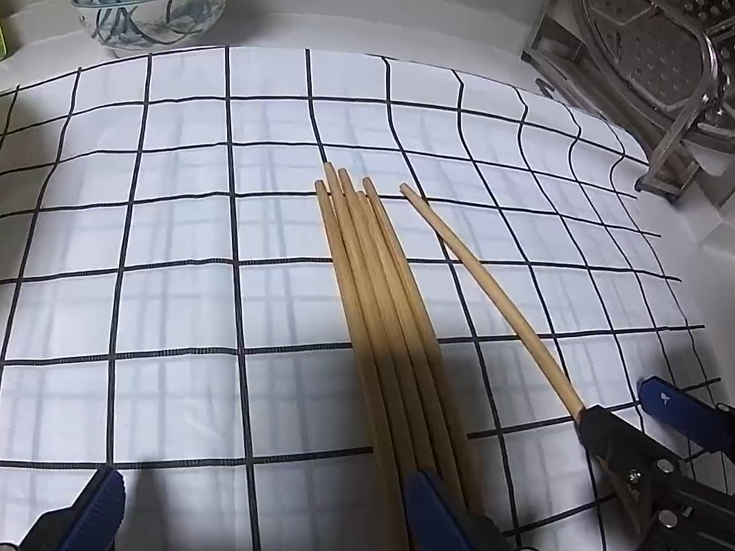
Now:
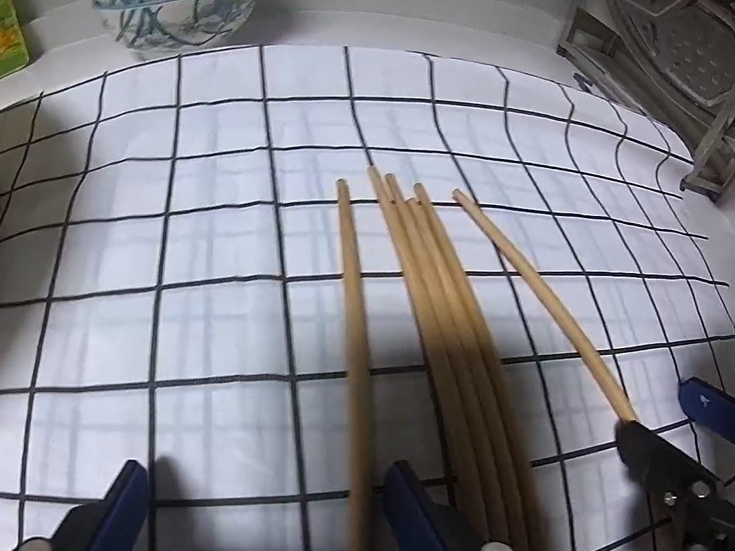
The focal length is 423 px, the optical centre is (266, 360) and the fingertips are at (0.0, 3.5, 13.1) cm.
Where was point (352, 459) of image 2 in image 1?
[297, 427]
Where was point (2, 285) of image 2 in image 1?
out of view
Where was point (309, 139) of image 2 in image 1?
[267, 135]
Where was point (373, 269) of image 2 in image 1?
[319, 255]
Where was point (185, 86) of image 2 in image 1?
[154, 83]
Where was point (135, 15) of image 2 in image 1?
[110, 14]
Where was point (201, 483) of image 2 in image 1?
[155, 446]
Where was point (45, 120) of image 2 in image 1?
[20, 112]
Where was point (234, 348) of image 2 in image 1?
[188, 324]
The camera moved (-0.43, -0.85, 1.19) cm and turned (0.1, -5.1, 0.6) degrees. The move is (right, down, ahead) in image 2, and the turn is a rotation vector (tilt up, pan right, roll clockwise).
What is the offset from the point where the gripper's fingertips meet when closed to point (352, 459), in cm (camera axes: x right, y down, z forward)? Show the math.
In image 1: (297, 427)
Lens distortion: too large to triangulate
Depth by eye ≈ 12.6 cm
Right of the camera ≈ 2.7 cm
Down from the camera ≈ 3.1 cm
Offset = (right, down, depth) − fingertips = (2.7, 3.1, 12.6) − (0.0, 3.5, 13.1) = (2.7, -0.4, -0.5) cm
Between the fingers? maybe
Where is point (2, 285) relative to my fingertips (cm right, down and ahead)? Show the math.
In image 1: out of view, so can't triangulate
Depth by eye ≈ 15.7 cm
Right of the camera ≈ -11.6 cm
Down from the camera ≈ -3.3 cm
Offset = (right, down, depth) − fingertips = (-11.6, -3.3, 15.7) − (0.0, 3.5, 13.1) = (-11.6, -6.8, 2.6) cm
Between the fingers? no
